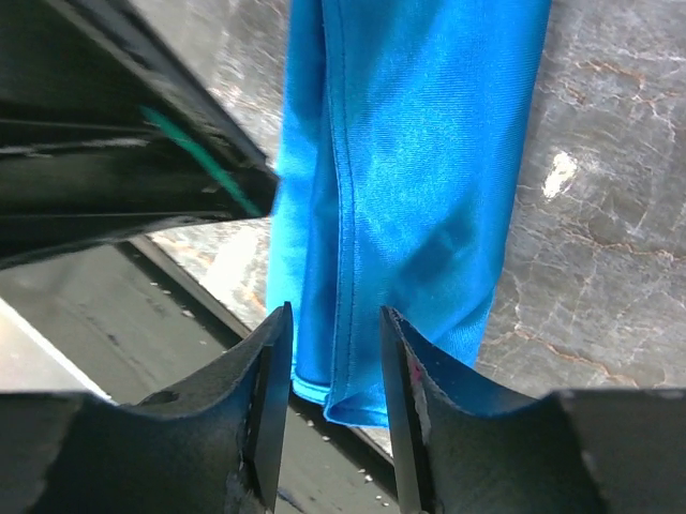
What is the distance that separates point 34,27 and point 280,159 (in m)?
0.10

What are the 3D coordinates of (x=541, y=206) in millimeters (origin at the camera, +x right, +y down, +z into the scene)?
(69, -18, 144)

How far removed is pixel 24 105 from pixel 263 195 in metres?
0.05

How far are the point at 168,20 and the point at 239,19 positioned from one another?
0.109 ft

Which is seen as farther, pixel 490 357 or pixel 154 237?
pixel 154 237

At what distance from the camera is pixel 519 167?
13.8 cm

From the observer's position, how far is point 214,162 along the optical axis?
9.8 cm

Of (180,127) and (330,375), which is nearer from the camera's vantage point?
(180,127)

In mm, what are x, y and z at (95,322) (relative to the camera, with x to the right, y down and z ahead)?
(-154, 41, 262)

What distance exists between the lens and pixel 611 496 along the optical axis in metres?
0.03

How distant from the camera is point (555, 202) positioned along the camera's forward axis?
0.466 ft

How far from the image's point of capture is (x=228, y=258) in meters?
0.20

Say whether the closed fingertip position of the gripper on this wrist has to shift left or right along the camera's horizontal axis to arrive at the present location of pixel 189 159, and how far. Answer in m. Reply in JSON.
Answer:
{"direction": "left", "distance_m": 0.032}

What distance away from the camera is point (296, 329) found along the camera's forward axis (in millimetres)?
183

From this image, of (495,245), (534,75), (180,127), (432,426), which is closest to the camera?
(432,426)

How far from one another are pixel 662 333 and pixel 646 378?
0.066 feet

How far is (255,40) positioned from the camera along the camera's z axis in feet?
0.52

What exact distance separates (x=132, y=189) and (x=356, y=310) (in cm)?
9.0

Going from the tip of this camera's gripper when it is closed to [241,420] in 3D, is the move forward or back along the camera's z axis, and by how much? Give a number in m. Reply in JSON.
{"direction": "back", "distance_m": 0.078}

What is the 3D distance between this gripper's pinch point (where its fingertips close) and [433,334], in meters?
0.04

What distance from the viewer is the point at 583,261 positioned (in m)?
0.15

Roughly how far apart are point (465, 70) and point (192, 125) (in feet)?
0.28

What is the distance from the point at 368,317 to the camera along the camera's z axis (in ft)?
0.52

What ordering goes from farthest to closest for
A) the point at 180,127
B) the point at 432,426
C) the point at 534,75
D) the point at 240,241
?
the point at 240,241 → the point at 534,75 → the point at 180,127 → the point at 432,426

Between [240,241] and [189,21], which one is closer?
[189,21]

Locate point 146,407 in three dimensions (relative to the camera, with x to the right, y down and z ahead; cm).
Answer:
(-3.0, 2.3, 6.5)

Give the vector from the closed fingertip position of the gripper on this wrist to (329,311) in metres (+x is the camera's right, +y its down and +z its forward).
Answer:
(-0.003, 0.001, 0.020)
